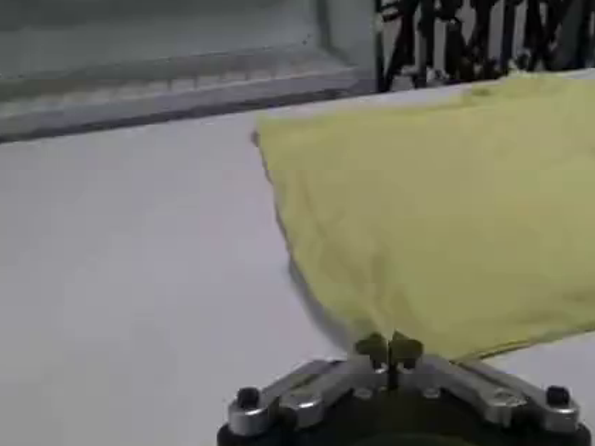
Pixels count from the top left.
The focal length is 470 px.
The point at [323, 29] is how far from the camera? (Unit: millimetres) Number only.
1353

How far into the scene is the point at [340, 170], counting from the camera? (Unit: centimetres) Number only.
42

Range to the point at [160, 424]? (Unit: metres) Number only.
0.21

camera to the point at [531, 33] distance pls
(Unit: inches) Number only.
54

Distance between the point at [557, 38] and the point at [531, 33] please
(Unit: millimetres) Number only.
118

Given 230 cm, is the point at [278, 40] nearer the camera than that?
Yes

